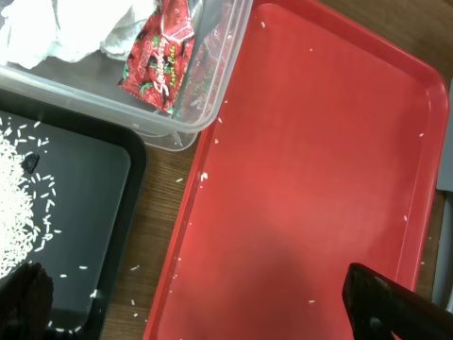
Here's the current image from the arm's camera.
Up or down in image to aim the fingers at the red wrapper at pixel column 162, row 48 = up
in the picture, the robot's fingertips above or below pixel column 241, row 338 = above
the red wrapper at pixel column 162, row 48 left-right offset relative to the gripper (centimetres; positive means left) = 3
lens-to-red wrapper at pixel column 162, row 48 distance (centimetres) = 27
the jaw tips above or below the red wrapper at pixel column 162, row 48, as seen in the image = below
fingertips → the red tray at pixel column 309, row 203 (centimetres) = 26
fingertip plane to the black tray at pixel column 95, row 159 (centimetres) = 17
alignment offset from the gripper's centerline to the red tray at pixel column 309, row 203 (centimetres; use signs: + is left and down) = [-12, 10]
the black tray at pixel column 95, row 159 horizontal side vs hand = left
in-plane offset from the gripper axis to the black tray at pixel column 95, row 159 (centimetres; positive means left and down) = [9, 4]
